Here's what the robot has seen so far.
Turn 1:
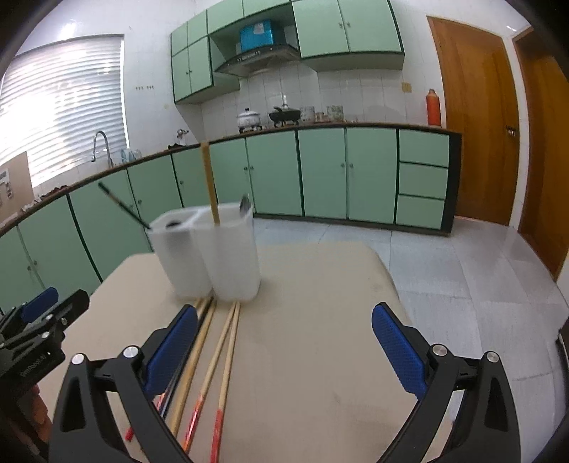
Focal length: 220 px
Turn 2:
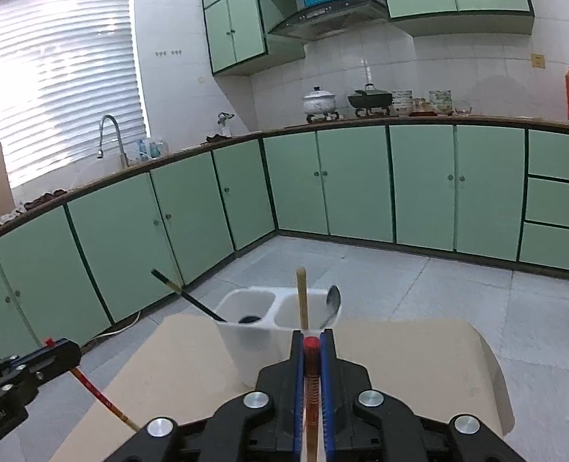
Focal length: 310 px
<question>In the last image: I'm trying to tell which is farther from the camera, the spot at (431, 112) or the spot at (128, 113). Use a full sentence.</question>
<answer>Of the spot at (431, 112) and the spot at (128, 113), the more distant from the viewpoint is the spot at (128, 113).</answer>
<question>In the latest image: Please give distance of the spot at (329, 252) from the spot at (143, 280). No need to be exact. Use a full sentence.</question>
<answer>A string stretched from the spot at (329, 252) to the spot at (143, 280) would measure 111 cm.</answer>
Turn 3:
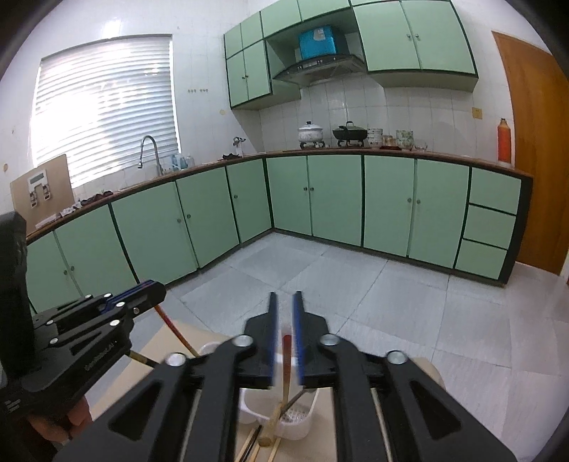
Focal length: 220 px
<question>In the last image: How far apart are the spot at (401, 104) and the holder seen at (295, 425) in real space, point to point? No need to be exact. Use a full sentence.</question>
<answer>A string stretched from the spot at (401, 104) to the holder seen at (295, 425) would measure 204 cm.</answer>
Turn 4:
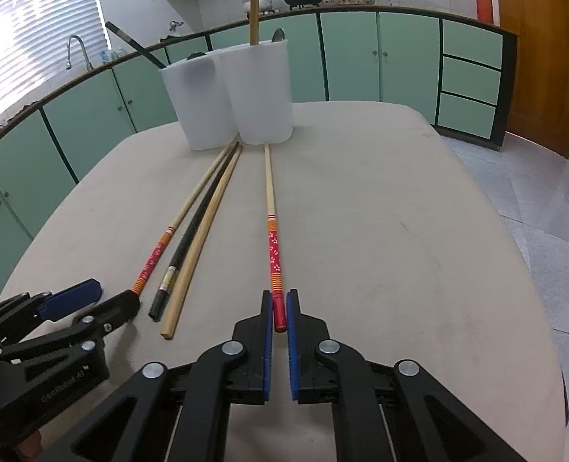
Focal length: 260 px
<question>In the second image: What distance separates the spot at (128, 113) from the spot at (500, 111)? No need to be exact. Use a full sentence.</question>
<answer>The straight-line distance between the spot at (128, 113) and the spot at (500, 111) is 244 cm.</answer>
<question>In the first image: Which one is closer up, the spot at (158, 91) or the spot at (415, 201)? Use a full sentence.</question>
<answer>For the spot at (158, 91) versus the spot at (415, 201), closer to the camera is the spot at (415, 201).</answer>
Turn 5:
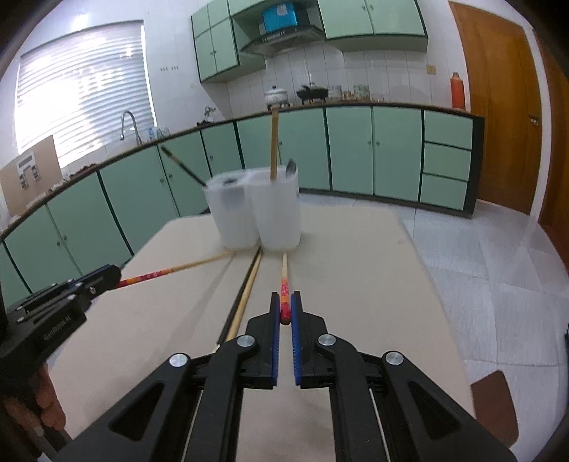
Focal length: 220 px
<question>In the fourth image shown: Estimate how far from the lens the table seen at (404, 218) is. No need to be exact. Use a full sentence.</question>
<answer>The table seen at (404, 218) appears at a camera distance of 18 cm.</answer>
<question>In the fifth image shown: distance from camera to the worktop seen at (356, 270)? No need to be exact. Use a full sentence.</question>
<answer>The worktop seen at (356, 270) lies at roughly 29 cm from the camera.</answer>
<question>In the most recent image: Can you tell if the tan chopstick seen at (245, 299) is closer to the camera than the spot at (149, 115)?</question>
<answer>yes</answer>
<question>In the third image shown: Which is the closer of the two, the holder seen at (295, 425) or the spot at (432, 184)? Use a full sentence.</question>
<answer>Measured from the camera, the closer of the holder seen at (295, 425) and the spot at (432, 184) is the holder seen at (295, 425).</answer>
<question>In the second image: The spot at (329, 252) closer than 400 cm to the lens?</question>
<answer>yes</answer>
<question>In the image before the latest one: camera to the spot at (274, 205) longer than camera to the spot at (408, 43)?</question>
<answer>no</answer>
